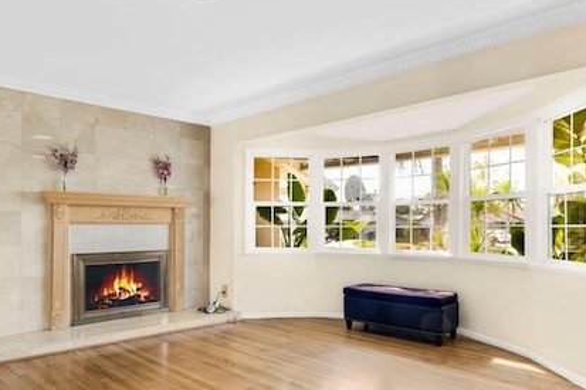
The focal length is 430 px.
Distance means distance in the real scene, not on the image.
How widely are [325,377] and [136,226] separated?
3.08 meters

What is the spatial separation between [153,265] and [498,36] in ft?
14.5

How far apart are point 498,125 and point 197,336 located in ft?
12.6

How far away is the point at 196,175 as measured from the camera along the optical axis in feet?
19.2

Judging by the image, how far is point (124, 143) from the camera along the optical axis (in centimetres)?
524

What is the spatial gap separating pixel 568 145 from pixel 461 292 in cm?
190

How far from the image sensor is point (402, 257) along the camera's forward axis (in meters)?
5.21

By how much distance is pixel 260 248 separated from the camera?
223 inches

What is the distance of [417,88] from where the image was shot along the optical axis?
375 cm

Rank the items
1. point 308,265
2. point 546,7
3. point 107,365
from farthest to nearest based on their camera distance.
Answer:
1. point 308,265
2. point 107,365
3. point 546,7

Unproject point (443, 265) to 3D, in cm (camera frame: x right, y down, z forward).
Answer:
(174, 82, 483)

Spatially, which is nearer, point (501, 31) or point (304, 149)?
point (501, 31)

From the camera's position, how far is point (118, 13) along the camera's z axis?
3.18 m

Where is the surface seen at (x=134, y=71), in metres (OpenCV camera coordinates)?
(-1.54, -1.19, 4.33)

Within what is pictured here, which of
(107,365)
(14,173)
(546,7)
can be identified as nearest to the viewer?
(546,7)

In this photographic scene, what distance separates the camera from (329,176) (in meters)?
5.77

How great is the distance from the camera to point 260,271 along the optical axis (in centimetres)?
558

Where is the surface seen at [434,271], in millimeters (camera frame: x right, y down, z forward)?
(1664, 903, 4902)

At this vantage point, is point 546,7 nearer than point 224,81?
Yes

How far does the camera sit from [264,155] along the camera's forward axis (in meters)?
5.77

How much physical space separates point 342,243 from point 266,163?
4.86ft

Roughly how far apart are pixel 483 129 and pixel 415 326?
2.19 m

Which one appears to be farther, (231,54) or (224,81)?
(224,81)
